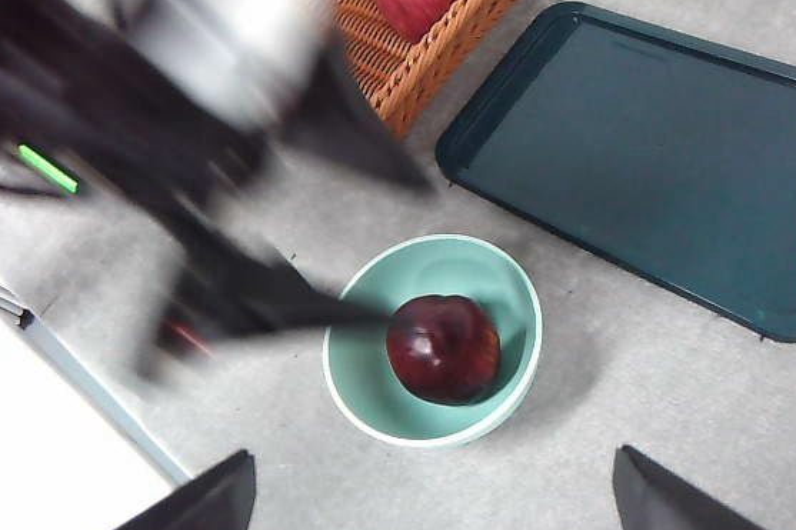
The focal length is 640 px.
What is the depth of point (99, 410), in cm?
45.2
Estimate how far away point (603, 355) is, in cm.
36.1
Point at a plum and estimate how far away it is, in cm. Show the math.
Location: (445, 347)
Opposite edges: (386, 350), (500, 350)
Size in pixels = 500 - 386 = 114 px
Real size ≈ 6.2 cm
Distance = focal length × real size / size in pixels = 640 × 6.2 / 114 = 34.8 cm
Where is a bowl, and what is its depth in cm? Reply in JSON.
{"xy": [359, 387], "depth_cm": 36.0}
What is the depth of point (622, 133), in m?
0.414
